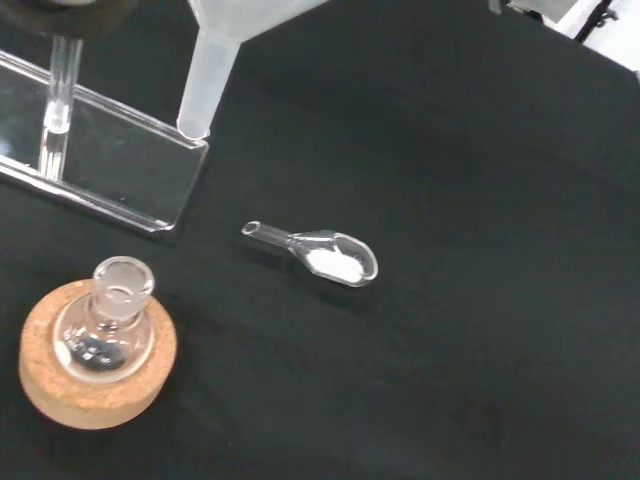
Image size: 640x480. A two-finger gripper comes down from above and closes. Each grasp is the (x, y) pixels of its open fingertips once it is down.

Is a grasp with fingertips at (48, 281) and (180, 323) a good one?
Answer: Yes

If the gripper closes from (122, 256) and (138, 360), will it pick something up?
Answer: Yes

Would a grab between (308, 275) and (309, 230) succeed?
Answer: Yes

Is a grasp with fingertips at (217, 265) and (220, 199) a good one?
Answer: No

